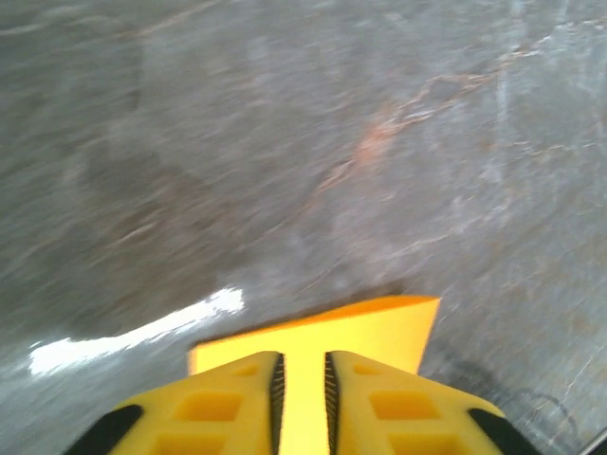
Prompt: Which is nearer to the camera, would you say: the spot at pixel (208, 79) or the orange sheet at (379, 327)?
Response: The spot at pixel (208, 79).

